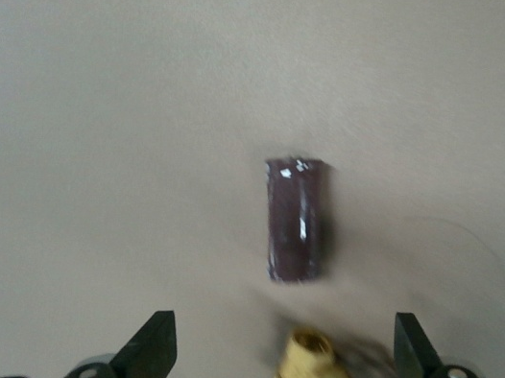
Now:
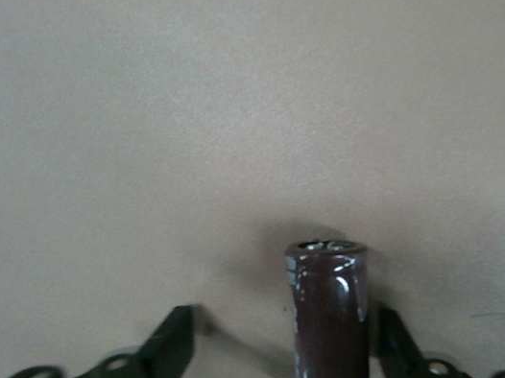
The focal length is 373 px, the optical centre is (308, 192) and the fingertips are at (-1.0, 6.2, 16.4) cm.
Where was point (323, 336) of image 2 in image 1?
[285, 217]
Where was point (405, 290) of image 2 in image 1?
[356, 197]
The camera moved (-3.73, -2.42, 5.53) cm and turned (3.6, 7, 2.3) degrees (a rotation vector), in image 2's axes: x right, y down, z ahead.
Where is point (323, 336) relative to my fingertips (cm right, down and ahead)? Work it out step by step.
Same point in image 1: (285, 217)
Lens distortion: small
Corrected for the turn = (285, 217) rotated by (-3.6, -7, -2.3) degrees = (240, 243)
Parallax in y = 243 − 336 = -93 px
Pixels from centre = 243 − 192 = 51 px
Depth = (focal length × move down − pixels from centre × move ahead) / parallax = (373 × (-2.42) − 51 × 5.53) / (-93) = (-902.66 − 282.03) / (-93) = -1184.69 / (-93) = 12.7 cm
Right of the camera = (x − centre x) × depth / focal length = (323 − 308) × 12.7 / 373 = 0.5 cm
Down from the camera = (y − centre y) × depth / focal length = (336 − 192) × 12.7 / 373 = 4.9 cm
From the fingertips = (right, down, depth) − fingertips = (0.5, 4.9, 12.7) − (-1.0, 6.2, 16.4) = (1.5, -1.3, -3.7) cm
Is that point where the fingertips would close? maybe
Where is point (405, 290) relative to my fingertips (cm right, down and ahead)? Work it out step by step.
Same point in image 1: (356, 197)
Lens distortion: small
Corrected for the turn = (356, 197) rotated by (-3.6, -7, -2.3) degrees = (311, 219)
Parallax in x = 311 − 405 = -94 px
Pixels from centre = 311 − 308 = 3 px
Depth = (focal length × move right − pixels from centre × move ahead) / parallax = (373 × (-3.73) − 3 × 5.53) / (-94) = (-1391.29 − 16.59) / (-94) = -1407.88 / (-94) = 15.0 cm
Right of the camera = (x − centre x) × depth / focal length = (405 − 308) × 15.0 / 373 = 3.9 cm
Down from the camera = (y − centre y) × depth / focal length = (290 − 192) × 15.0 / 373 = 3.9 cm
From the fingertips = (right, down, depth) − fingertips = (3.9, 3.9, 15.0) − (-1.0, 6.2, 16.4) = (4.9, -2.3, -1.4) cm
Is that point where the fingertips would close? no
